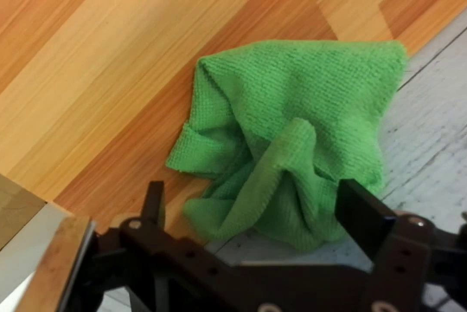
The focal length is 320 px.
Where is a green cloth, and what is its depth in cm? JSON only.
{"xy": [324, 82], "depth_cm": 15.6}
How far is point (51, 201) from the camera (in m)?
0.192
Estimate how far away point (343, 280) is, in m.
0.087
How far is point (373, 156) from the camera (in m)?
0.161
